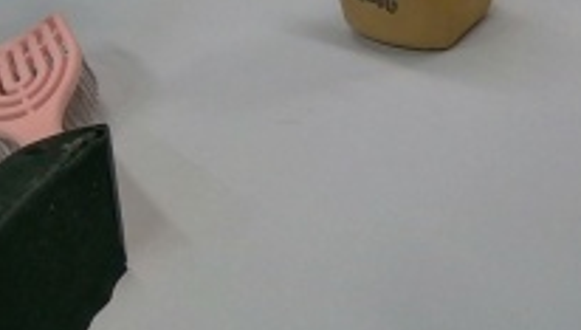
depth of the surface at (227, 184)	10.7 inches.
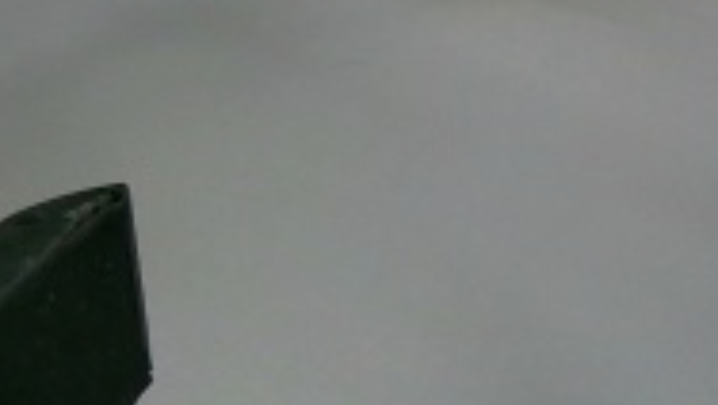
depth of the surface at (250, 273)	8.7 inches.
